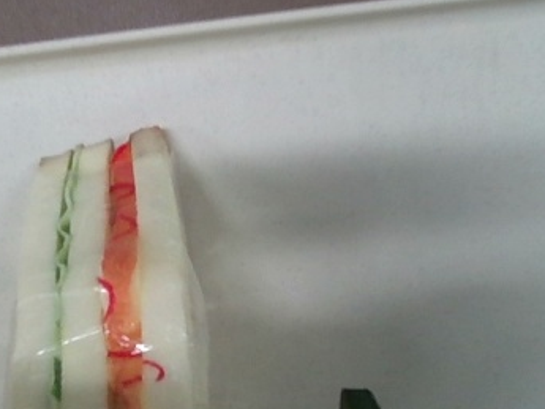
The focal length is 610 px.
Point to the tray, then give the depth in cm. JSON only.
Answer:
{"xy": [457, 210], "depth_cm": 22.4}

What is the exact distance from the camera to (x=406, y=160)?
0.220 m

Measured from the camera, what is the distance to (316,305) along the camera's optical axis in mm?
226

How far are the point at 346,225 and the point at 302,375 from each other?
59mm

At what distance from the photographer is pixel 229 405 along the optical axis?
230 mm

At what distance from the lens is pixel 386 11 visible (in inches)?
8.25

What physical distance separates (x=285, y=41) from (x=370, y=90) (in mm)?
34

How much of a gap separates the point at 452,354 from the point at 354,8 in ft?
0.424

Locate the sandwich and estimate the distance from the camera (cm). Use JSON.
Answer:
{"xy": [103, 367], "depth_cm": 14.7}

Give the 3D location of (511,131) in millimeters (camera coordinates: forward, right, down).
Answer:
(221, 82, -25)

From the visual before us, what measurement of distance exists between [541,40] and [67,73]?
0.531 ft

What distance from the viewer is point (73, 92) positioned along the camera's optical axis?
207 millimetres

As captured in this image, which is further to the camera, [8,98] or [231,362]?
[231,362]

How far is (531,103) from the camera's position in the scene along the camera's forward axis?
219 mm

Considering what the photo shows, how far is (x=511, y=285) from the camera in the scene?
0.755ft

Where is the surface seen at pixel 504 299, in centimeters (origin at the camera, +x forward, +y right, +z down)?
(23.1, 8.3, 3.4)

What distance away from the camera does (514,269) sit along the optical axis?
0.229 meters

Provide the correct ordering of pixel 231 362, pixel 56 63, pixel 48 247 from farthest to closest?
pixel 231 362 > pixel 56 63 > pixel 48 247

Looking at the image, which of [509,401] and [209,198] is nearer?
[209,198]
